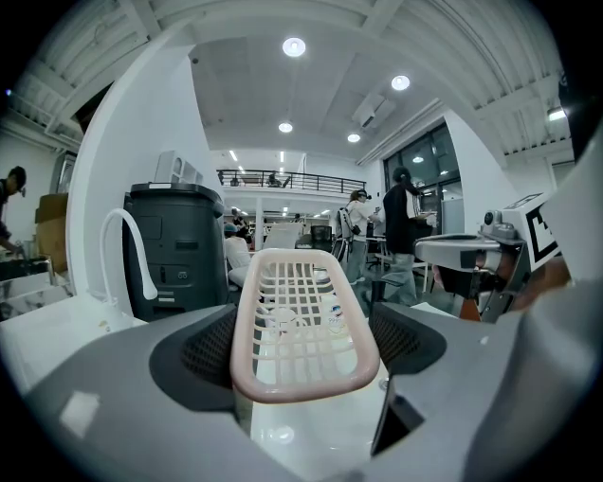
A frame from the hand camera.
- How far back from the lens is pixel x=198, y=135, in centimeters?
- 200.9 centimeters
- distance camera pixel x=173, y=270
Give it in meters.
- 0.593 meters
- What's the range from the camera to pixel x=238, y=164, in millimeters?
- 6131 millimeters
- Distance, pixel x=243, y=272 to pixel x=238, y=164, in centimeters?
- 694.2 centimeters
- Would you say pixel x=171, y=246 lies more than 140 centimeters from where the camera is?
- No
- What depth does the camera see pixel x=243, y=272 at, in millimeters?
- 1087 millimeters
